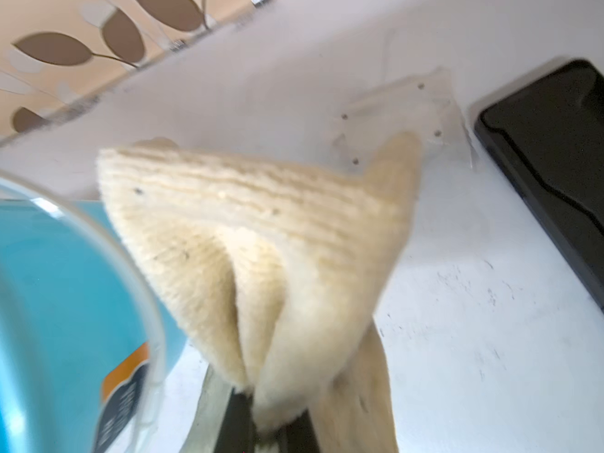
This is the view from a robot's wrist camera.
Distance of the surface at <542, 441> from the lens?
26.5 cm

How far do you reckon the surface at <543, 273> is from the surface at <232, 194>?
31.1 cm

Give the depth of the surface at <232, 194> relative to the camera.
5.9 cm

